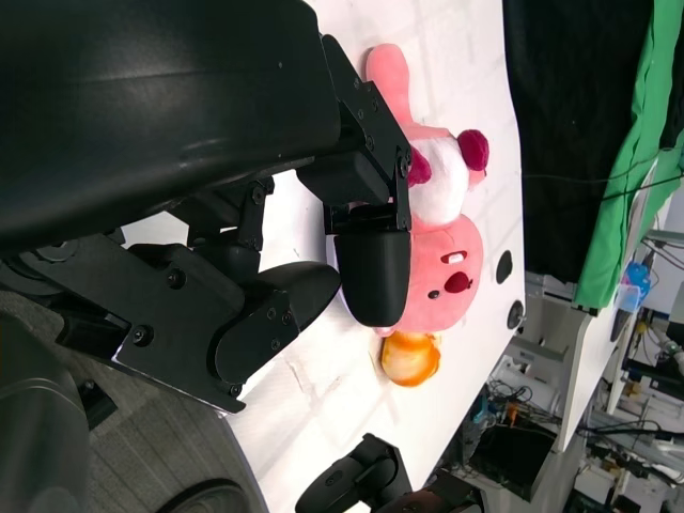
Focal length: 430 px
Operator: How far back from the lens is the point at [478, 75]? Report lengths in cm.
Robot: Looks like 50.8 cm.
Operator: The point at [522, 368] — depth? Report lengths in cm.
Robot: Around 269.8 cm.
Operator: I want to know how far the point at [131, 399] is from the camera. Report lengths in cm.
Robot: That's 103.4 cm.
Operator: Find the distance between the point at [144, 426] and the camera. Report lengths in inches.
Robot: 42.7 in or so.
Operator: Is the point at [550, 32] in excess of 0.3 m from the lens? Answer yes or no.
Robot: Yes.
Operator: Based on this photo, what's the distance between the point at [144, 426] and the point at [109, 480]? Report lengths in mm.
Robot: Estimated: 146 mm.
